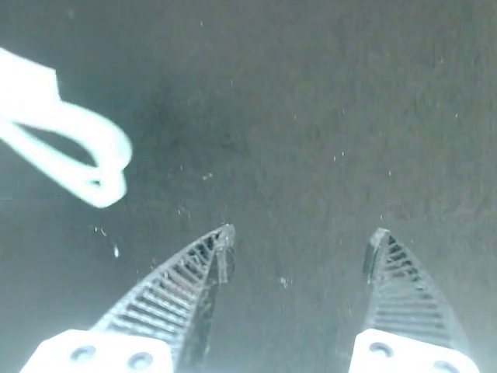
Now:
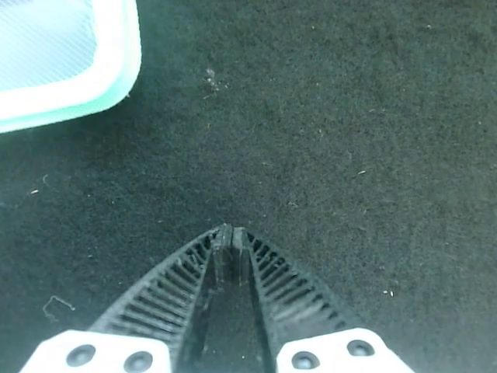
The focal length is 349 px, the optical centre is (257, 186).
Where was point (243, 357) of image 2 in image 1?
out of view
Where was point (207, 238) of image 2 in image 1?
on the gripper
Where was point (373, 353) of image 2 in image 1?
on the gripper
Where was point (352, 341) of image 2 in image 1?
on the gripper
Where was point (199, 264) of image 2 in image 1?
on the gripper
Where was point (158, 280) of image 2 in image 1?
on the gripper
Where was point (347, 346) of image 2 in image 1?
on the gripper
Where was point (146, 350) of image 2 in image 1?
on the gripper
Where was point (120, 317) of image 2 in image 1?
on the gripper
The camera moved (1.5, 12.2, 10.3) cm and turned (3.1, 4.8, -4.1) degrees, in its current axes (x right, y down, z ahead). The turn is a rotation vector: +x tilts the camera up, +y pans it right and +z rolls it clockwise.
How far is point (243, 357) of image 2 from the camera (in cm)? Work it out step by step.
In image 1: out of view, so can't triangulate
Depth ~ 13.8 cm
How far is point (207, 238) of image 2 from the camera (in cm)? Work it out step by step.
In image 1: it moves with the camera, so can't triangulate
Depth ~ 12.5 cm
